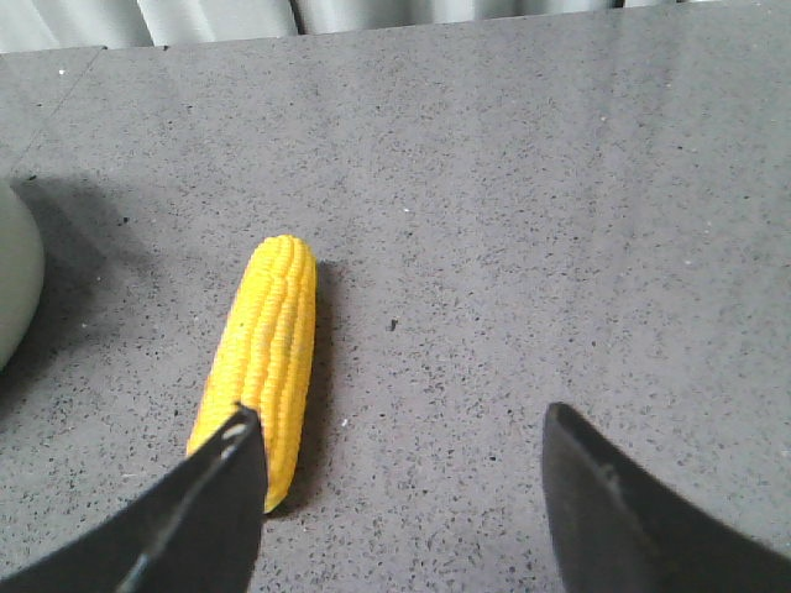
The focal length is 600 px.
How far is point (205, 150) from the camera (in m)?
0.49
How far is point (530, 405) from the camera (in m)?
0.31
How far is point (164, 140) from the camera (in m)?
0.51
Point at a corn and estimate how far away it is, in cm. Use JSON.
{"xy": [260, 373], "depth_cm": 28.6}
